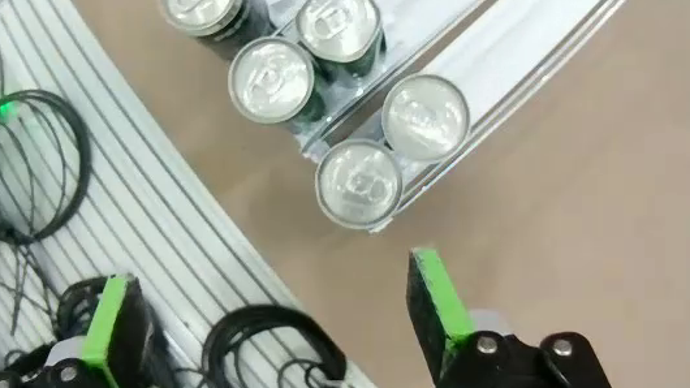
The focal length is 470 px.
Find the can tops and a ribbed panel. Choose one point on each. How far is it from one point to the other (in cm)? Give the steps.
Can tops: pixel (271, 77), depth: about 27.5 cm
Ribbed panel: pixel (91, 172), depth: about 60.0 cm
Offset across the image: about 28.8 cm
Depth offset = 60.0 - 27.5 = 32.5 cm
Total distance = sqrt(offset across the image^2 + depth offset^2) = sqrt(28.8^2 + 32.5^2) = 43.4 cm
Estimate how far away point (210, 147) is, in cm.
42.6
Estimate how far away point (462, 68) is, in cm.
38.8
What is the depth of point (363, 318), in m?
0.41
